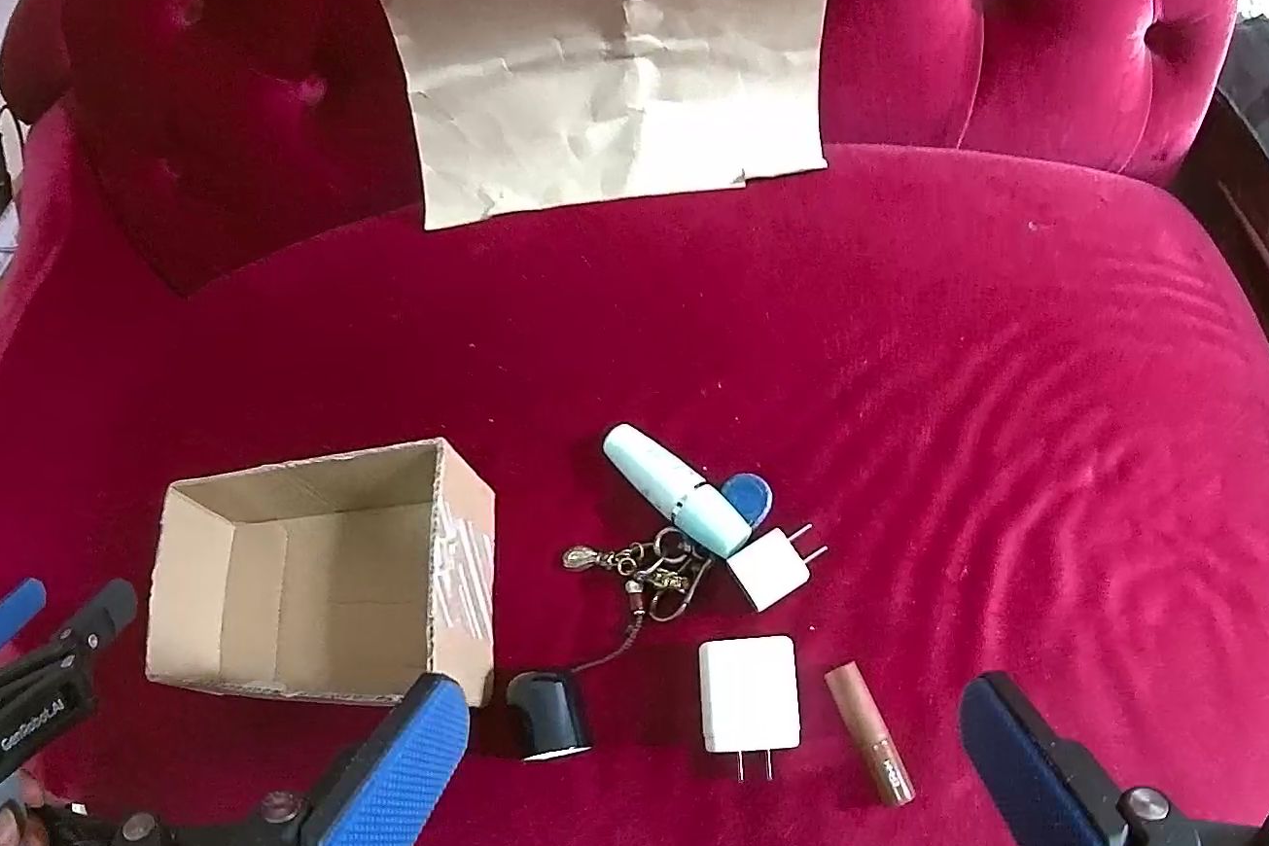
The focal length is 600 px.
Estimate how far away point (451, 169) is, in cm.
36.6
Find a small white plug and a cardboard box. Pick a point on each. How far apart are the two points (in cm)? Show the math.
Small white plug: at (769, 569), depth ≈ 26.9 cm
Cardboard box: at (337, 578), depth ≈ 28.9 cm
Offset across the image ≈ 24.1 cm
Depth offset = 28.9 - 26.9 = 2.0 cm
Straight-line distance = √(offset across the image² + depth offset²) = √(24.1² + 2.0²) = 24.2 cm
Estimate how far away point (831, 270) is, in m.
0.35
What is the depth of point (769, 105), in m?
0.37
